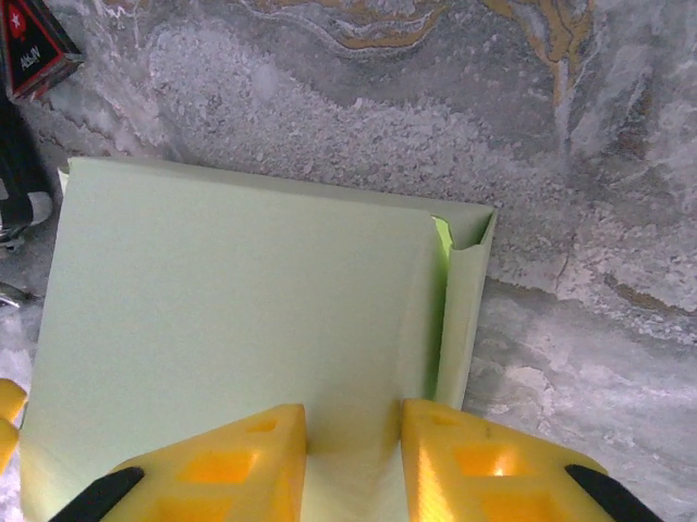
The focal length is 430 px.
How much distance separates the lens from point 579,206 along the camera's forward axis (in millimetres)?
112

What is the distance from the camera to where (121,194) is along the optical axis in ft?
0.457

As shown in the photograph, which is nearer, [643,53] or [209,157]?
[643,53]

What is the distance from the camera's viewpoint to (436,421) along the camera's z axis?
3.19 inches

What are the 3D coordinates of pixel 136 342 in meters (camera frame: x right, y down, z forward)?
(-0.068, 0.026, 0.134)

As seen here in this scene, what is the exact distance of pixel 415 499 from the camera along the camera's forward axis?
7.8 cm

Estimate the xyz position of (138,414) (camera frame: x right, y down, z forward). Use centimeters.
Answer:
(-6.6, 4.8, 13.3)

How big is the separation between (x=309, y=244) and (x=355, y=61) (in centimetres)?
6.5

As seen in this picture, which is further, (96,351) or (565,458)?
(96,351)

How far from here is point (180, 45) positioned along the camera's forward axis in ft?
0.553

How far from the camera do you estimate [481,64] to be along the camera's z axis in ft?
0.376

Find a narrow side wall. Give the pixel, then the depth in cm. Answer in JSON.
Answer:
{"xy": [463, 315], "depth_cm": 11.1}

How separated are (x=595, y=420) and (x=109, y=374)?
153mm

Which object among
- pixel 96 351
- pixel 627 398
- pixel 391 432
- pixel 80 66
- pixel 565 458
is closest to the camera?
pixel 565 458

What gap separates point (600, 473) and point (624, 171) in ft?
0.249

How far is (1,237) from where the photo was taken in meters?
0.241

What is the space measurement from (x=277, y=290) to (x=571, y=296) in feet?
0.268

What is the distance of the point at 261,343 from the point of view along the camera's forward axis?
112 mm
